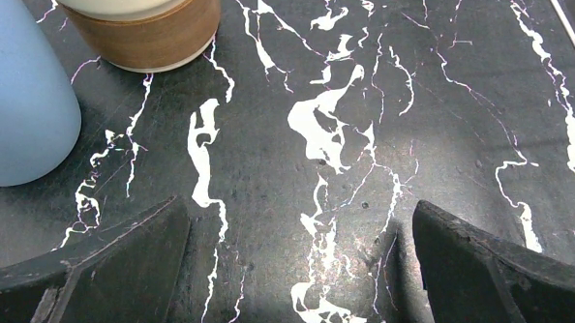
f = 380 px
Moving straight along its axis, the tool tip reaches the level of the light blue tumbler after 2 cm.
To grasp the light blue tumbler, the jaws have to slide left.
